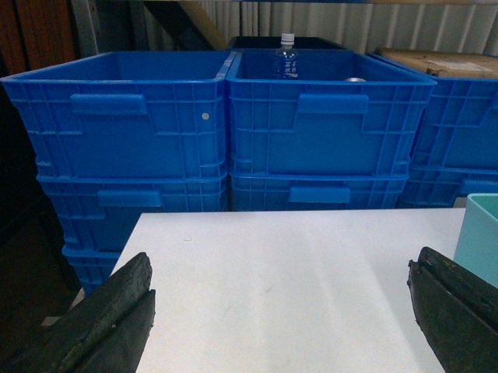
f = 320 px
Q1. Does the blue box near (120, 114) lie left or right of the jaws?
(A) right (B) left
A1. (B) left

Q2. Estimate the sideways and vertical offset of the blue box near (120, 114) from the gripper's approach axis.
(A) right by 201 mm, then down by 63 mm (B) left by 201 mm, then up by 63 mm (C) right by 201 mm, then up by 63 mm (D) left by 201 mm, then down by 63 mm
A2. (D) left by 201 mm, then down by 63 mm

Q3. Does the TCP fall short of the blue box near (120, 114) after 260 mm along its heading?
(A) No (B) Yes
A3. (B) Yes

